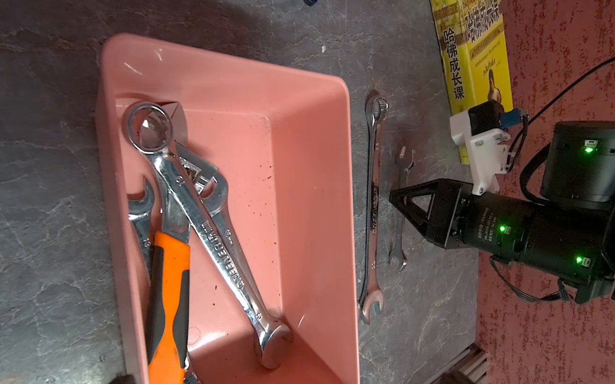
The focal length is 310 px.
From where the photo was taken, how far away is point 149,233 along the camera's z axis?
209 millimetres

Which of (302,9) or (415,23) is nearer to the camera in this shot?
(302,9)

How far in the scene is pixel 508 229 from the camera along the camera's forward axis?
0.311 meters

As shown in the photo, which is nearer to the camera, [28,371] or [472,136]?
[28,371]

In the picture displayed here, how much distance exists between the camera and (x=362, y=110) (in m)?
0.385

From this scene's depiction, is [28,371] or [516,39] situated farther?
[516,39]

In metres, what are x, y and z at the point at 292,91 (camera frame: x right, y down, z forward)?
(-0.012, -0.067, 0.230)

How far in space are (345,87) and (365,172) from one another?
6.96 inches

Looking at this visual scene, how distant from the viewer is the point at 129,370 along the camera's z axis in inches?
7.14

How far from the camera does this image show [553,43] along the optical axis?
2.086ft

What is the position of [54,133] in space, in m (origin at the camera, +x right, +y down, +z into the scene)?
(-0.152, -0.032, 0.180)

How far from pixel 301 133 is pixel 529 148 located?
1.963 ft

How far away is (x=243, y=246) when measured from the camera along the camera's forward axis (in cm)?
26.7

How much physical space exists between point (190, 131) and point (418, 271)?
397 mm

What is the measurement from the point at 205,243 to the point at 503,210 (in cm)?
28.5

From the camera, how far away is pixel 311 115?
25.2 centimetres

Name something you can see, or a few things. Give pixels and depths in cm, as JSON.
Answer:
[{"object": "orange handle", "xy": [169, 301], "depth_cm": 20.0}, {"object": "salmon-pink storage box", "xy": [280, 177], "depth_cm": 28.4}]

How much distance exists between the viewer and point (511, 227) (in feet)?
1.016
